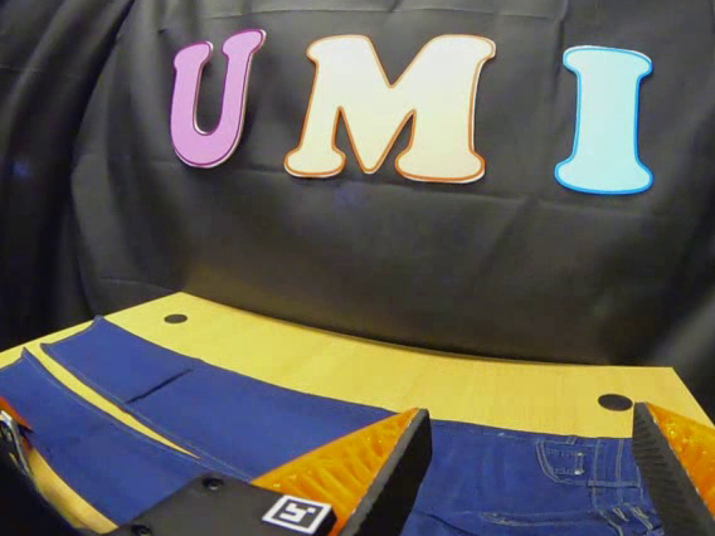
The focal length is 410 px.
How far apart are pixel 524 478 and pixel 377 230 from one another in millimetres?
467

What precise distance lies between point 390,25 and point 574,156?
1.350 feet

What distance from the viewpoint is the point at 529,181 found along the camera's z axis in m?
0.560

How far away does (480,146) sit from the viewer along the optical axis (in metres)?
0.572

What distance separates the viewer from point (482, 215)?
23.54 inches

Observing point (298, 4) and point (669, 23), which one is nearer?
point (669, 23)

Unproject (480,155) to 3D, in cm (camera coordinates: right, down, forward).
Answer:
(18.2, -19.8, 57.5)

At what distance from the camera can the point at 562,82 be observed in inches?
19.70

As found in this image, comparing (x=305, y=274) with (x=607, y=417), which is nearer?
(x=607, y=417)

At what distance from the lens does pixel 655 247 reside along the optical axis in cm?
51.8

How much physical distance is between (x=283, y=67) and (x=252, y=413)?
0.630 m

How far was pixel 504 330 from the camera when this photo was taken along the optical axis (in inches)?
25.57

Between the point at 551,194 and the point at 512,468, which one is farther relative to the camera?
the point at 551,194

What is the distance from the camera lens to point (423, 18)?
55.8 centimetres

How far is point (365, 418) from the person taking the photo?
0.496 meters

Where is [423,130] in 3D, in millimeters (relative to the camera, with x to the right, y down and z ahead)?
(93, -244, 595)

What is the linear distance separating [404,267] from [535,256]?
21.6 cm

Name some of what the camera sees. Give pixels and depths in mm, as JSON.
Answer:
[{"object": "waist", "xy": [592, 493], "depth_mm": 306}]
